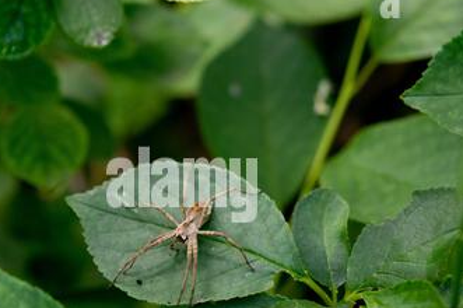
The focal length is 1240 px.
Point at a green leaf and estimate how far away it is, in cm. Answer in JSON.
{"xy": [168, 262], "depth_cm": 25.8}
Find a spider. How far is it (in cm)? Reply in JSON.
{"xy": [186, 238], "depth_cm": 25.7}
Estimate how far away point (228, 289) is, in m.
0.250
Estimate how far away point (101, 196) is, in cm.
26.1
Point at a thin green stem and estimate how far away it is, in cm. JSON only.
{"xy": [342, 104], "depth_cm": 34.1}
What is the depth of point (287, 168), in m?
0.332
